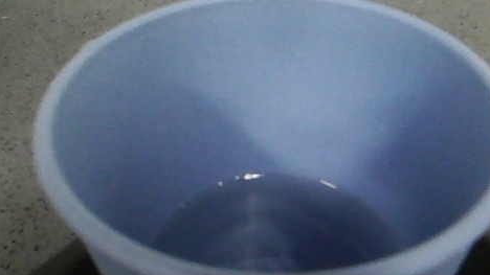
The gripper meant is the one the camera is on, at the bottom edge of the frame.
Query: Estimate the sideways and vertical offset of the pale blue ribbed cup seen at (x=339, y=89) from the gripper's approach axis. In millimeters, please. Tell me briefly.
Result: It's 13 millimeters right and 35 millimeters up.
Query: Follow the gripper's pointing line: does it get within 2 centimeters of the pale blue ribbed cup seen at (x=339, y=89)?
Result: No
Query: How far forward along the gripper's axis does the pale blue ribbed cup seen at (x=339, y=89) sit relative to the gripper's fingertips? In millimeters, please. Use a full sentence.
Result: Moving straight along its axis, the tool tip reaches the level of the pale blue ribbed cup seen at (x=339, y=89) after 22 millimeters.
